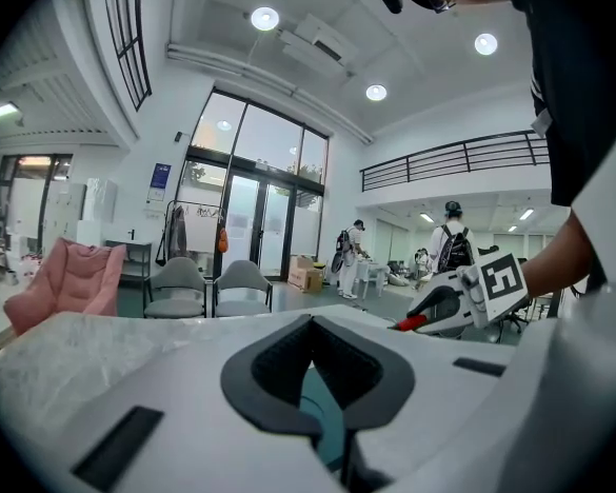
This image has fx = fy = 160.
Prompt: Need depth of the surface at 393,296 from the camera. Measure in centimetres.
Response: 346.4 cm from the camera.

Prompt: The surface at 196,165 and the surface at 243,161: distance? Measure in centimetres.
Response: Around 101.6 cm.

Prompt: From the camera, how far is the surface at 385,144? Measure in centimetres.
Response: Somewhere near 410.1 cm.

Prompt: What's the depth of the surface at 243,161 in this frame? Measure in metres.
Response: Roughly 3.121 m.

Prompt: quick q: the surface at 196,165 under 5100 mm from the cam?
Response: yes

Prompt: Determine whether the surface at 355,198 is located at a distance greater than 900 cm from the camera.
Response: no

